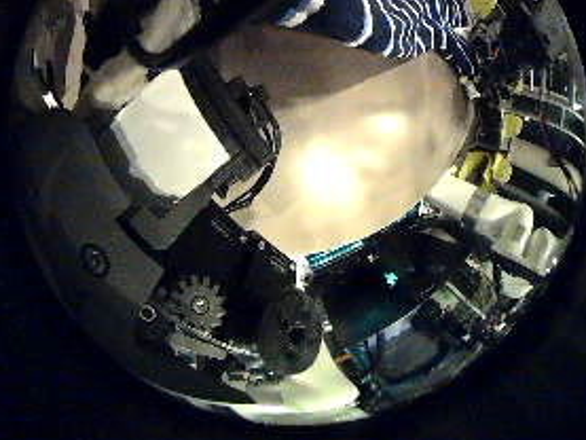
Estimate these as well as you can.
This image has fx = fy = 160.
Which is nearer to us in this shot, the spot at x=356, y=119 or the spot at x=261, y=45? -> spot at x=261, y=45
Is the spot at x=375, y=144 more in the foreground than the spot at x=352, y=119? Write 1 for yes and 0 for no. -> 0
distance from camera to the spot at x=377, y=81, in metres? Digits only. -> 0.106
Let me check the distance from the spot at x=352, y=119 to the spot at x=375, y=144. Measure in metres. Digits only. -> 0.047
